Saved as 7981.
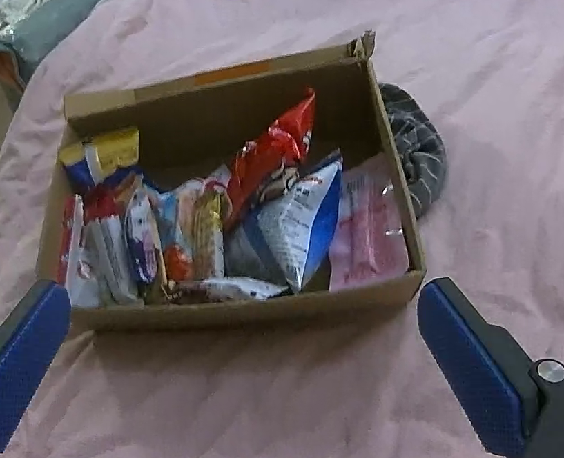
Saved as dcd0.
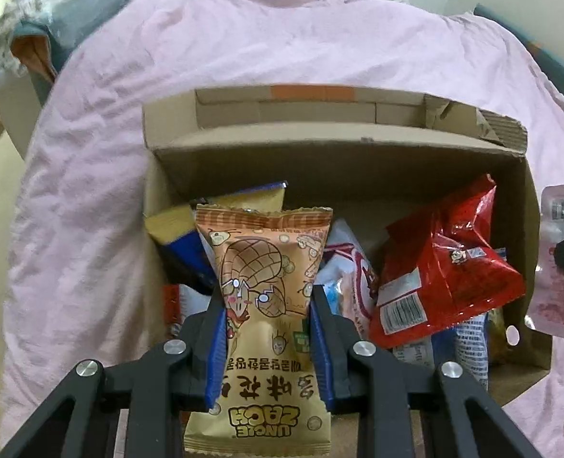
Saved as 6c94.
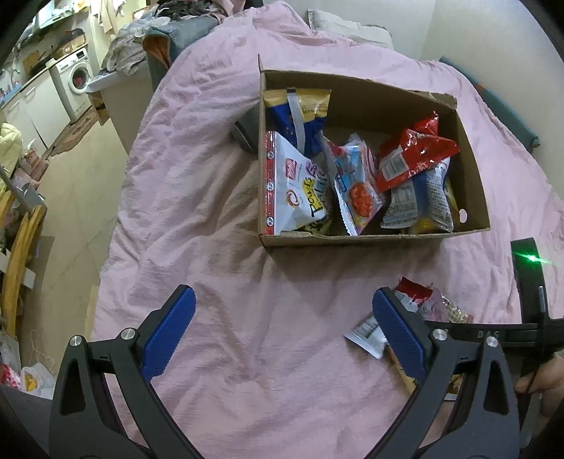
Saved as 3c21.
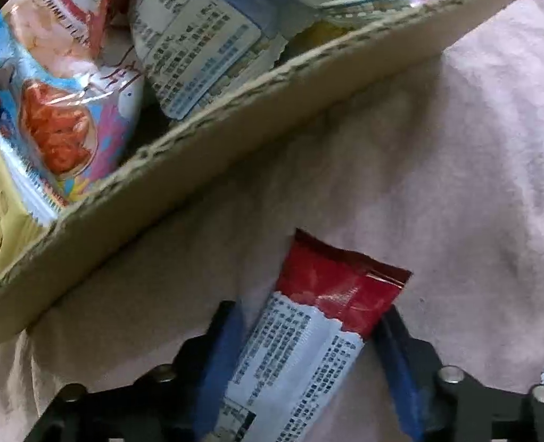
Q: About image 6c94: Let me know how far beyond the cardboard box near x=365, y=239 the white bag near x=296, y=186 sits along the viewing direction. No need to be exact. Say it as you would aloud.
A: thirty-six millimetres
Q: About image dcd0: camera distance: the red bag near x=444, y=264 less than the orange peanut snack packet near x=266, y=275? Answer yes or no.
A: no
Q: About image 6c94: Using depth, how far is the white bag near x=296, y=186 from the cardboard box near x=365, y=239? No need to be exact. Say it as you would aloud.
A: eighty millimetres
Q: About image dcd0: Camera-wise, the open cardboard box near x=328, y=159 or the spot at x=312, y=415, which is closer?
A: the spot at x=312, y=415
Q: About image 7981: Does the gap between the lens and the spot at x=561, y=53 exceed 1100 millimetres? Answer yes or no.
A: no
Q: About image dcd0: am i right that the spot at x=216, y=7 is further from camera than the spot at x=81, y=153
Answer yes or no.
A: yes
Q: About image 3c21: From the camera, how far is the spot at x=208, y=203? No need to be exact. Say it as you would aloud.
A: one hundred fourteen millimetres
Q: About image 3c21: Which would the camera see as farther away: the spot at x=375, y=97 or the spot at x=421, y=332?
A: the spot at x=375, y=97
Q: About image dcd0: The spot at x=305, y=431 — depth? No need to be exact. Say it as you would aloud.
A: ninety-one millimetres
